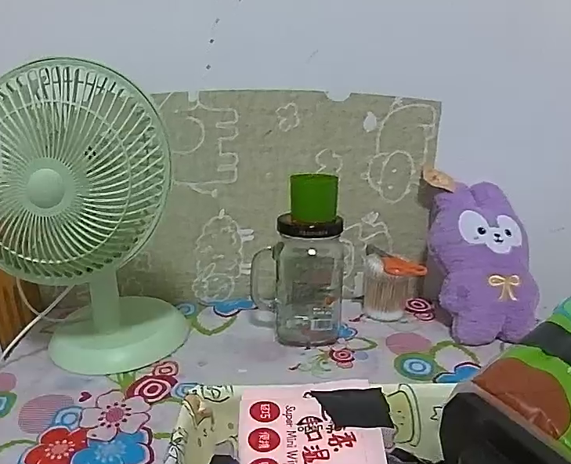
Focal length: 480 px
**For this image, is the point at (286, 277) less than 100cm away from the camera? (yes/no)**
yes

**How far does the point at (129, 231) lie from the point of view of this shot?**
Close to 43.1cm.

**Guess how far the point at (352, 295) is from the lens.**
About 66.2cm.

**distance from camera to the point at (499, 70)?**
Depth: 60.8cm.

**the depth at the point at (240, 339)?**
Its depth is about 55.1cm.

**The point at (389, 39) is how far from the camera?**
I'd say 59.2cm.

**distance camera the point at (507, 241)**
It's roughly 56.1cm from the lens.

